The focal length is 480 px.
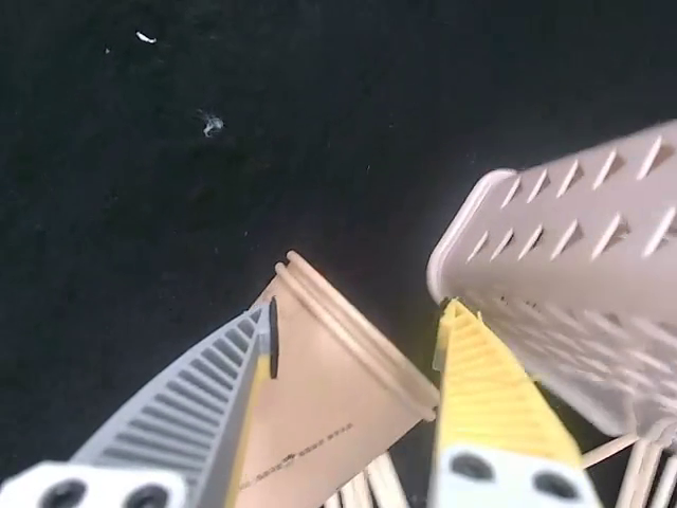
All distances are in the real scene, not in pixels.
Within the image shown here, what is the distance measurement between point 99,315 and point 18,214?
45 millimetres

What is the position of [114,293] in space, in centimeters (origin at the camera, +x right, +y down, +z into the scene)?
(-7.8, 1.7, 17.9)

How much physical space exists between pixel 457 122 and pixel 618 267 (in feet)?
0.383

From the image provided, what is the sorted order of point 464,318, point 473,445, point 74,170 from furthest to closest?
point 74,170 → point 464,318 → point 473,445

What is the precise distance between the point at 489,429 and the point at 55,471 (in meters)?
0.070

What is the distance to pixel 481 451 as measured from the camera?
78 mm

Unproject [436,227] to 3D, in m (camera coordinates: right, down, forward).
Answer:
(0.048, -0.009, 0.210)

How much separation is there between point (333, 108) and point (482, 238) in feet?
0.263

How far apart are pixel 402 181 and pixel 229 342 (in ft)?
0.398

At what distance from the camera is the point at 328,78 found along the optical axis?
0.654 feet

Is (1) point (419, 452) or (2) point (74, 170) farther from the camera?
(1) point (419, 452)

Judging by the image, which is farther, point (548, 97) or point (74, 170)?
point (548, 97)

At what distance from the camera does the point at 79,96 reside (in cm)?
17.5

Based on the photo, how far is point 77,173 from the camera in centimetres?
17.5

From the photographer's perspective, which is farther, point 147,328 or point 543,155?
point 543,155

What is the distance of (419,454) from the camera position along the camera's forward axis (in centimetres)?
20.7

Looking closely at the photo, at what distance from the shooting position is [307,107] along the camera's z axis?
0.197 meters

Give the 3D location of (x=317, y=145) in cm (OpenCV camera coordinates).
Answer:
(-0.3, -4.2, 19.8)

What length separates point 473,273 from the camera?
182 millimetres

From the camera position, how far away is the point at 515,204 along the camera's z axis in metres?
0.180

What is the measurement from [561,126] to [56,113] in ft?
0.700

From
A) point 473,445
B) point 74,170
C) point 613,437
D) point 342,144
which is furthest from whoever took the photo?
point 613,437

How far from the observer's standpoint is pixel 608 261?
0.117 metres
